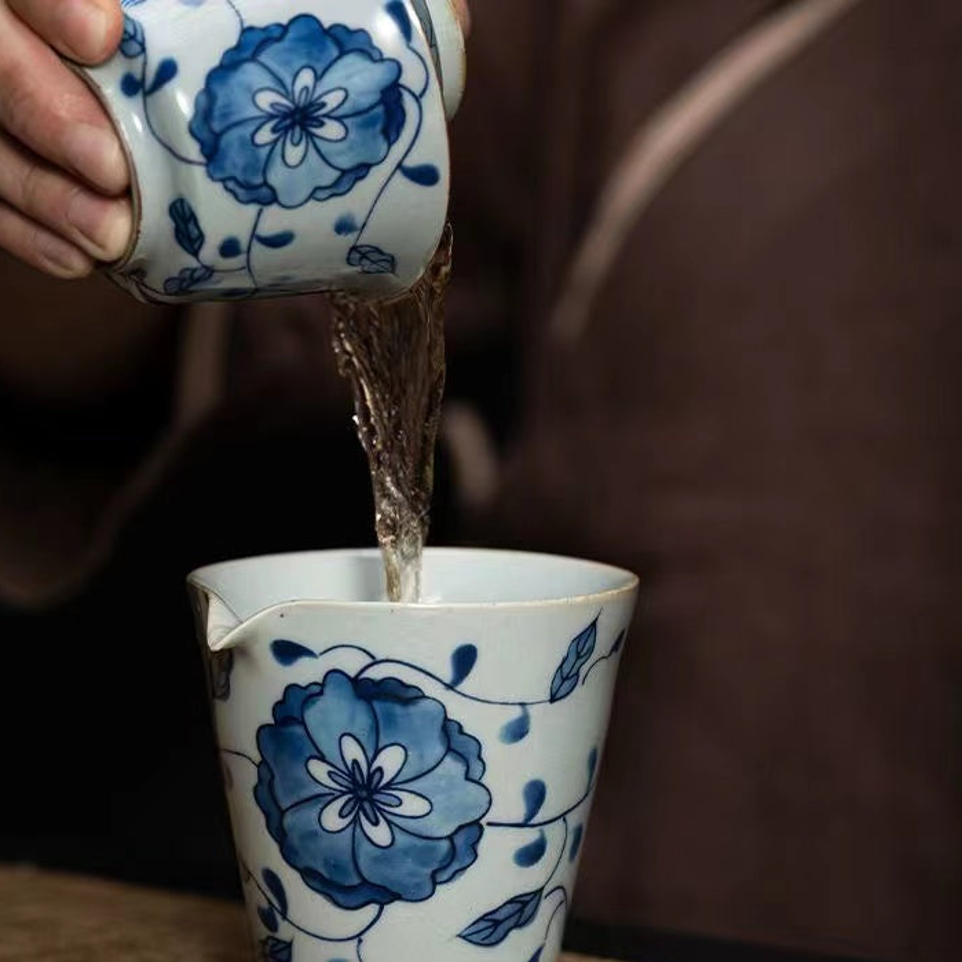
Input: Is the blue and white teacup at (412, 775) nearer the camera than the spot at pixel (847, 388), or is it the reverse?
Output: The blue and white teacup at (412, 775).
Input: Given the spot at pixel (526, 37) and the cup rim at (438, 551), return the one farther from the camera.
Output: The spot at pixel (526, 37).
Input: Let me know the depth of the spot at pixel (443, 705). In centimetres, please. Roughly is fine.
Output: About 52 cm.
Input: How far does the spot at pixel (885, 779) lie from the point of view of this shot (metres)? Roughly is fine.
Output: About 0.75 m.
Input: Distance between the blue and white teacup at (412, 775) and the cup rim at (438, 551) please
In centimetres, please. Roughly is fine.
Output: About 7 cm.
